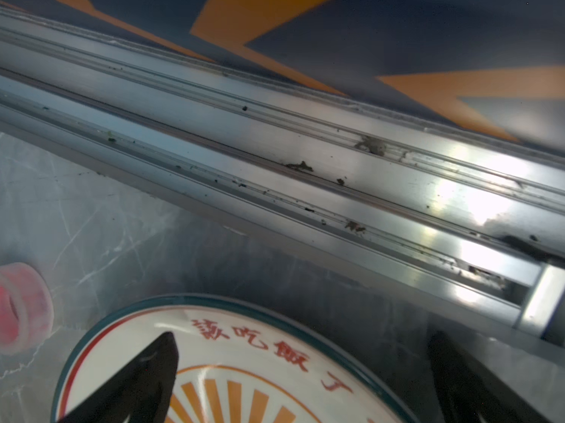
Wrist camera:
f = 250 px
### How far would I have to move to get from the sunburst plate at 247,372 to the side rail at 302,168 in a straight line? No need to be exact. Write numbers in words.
eighty-seven millimetres

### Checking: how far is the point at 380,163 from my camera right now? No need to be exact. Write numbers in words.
one hundred eleven millimetres

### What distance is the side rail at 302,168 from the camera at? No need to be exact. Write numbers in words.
one hundred twenty-four millimetres

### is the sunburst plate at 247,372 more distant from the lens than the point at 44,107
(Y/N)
N

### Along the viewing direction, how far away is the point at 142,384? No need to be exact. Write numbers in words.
eighty millimetres

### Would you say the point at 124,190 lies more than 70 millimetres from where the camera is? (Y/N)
Y

